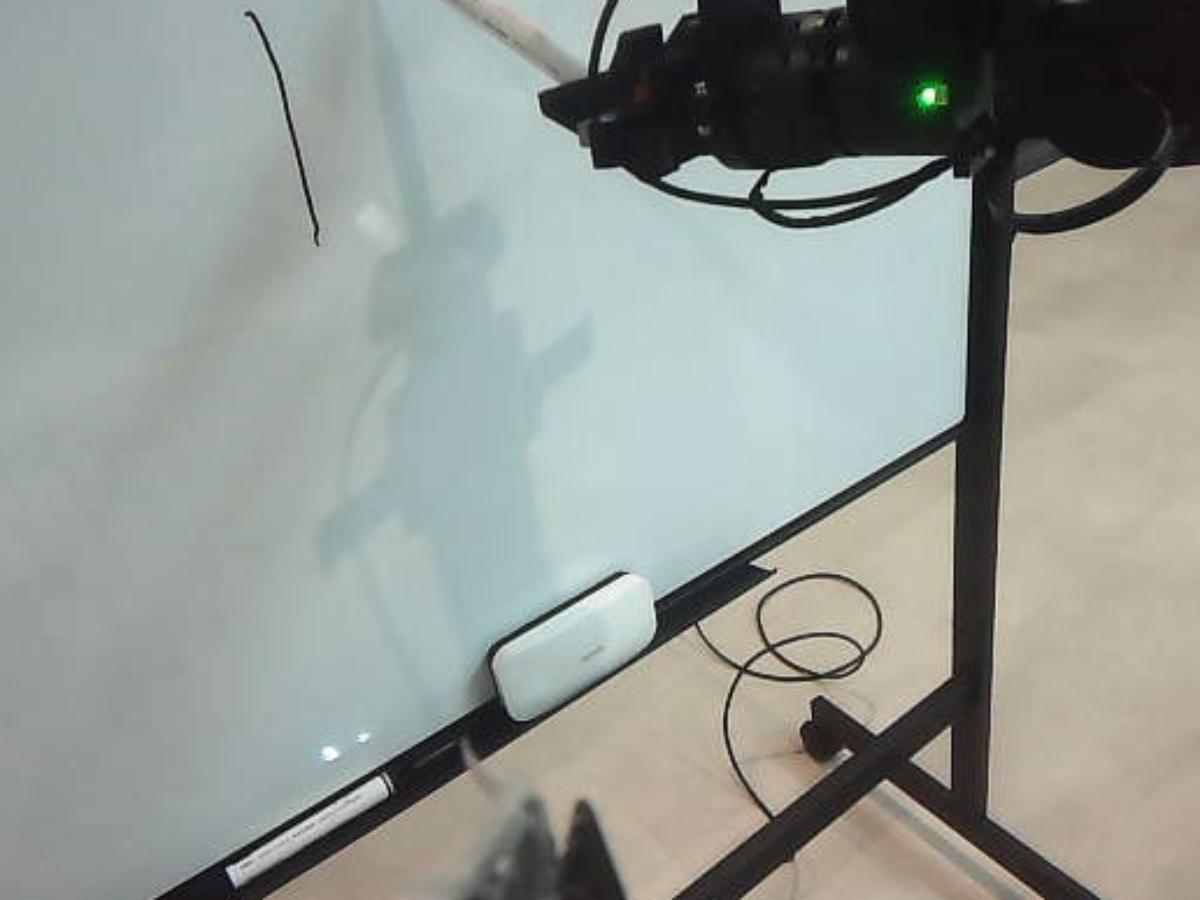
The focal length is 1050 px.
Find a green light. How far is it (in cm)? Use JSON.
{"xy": [926, 96], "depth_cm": 37.6}
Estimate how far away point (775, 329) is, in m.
0.80
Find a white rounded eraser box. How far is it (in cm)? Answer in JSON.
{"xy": [570, 645], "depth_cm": 74.5}
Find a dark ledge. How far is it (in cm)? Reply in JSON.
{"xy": [710, 596], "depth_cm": 83.9}
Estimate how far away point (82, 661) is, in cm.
56.6
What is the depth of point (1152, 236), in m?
2.95
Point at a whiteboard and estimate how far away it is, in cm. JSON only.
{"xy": [126, 510], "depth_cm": 55.4}
